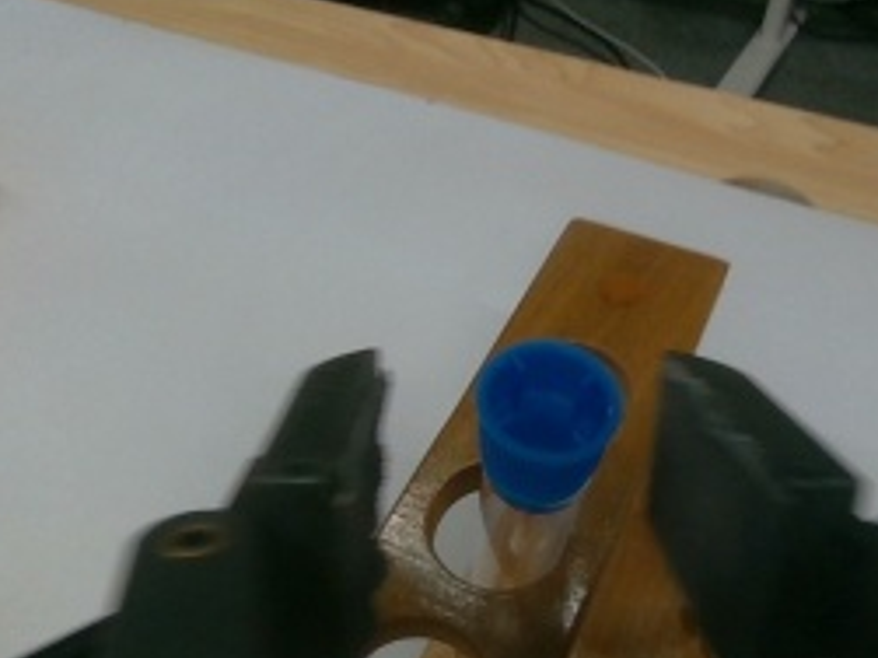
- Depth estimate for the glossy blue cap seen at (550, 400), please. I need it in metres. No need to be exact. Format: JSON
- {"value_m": 0.09}
